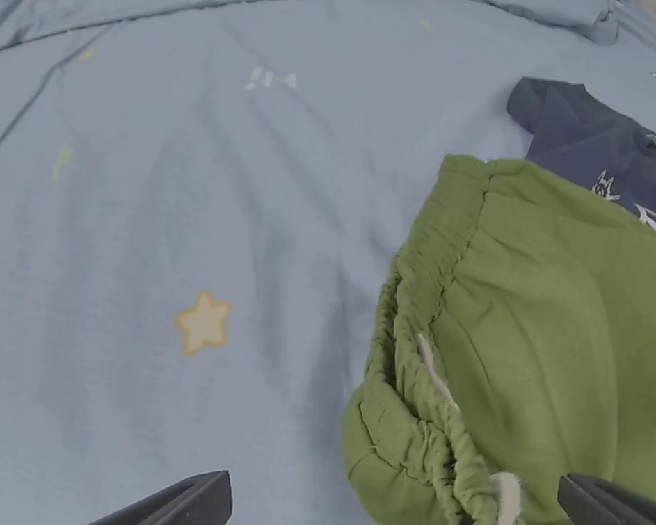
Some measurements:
nearer the camera, point column 79, row 422 or point column 626, row 15 ... Point column 79, row 422.
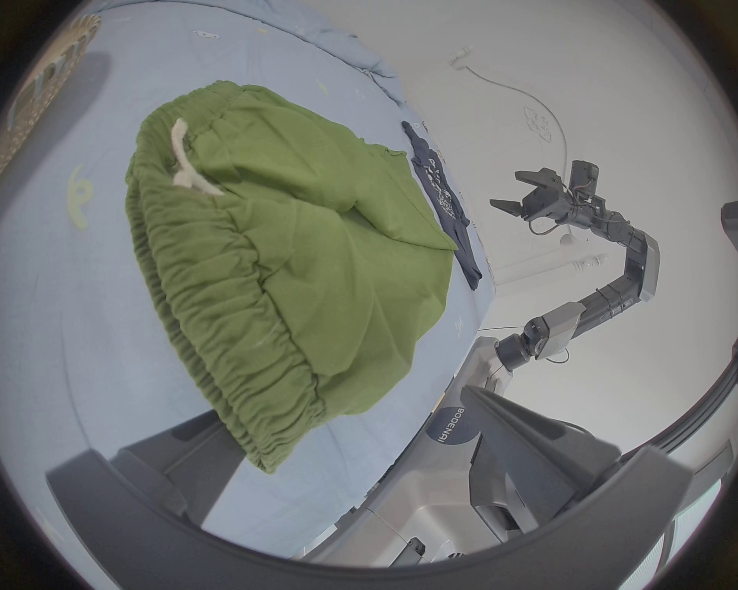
nearer the camera, point column 248, row 139 or point column 394, row 431 ... Point column 248, row 139.
